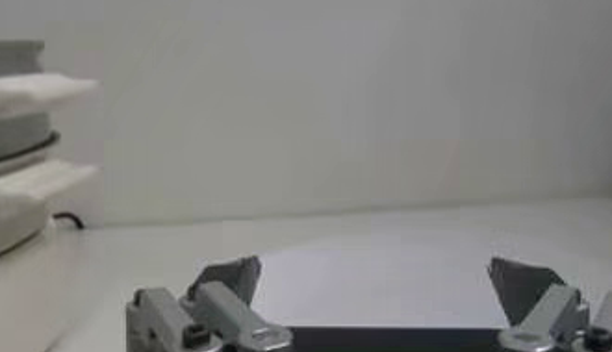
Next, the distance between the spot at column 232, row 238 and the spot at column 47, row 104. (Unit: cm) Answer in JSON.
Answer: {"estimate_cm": 32.8}
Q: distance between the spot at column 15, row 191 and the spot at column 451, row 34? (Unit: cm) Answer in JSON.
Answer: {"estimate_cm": 47.8}
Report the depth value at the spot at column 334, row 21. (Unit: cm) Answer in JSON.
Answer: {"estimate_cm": 67.4}
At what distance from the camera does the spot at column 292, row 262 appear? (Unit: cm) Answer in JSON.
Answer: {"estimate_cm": 57.7}
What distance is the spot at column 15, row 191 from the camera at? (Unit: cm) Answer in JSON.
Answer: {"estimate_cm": 36.9}
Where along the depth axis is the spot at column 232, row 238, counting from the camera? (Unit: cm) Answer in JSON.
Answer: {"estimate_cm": 67.6}
